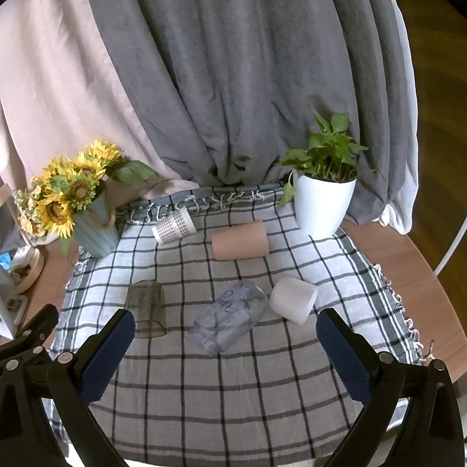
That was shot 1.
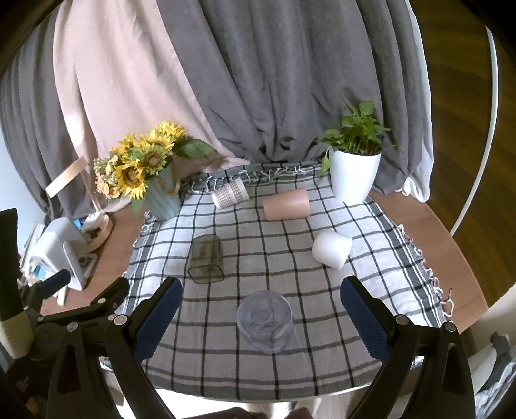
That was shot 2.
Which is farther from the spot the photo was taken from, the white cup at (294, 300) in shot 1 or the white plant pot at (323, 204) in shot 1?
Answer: The white plant pot
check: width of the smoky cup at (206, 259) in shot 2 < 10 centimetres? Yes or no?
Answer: Yes
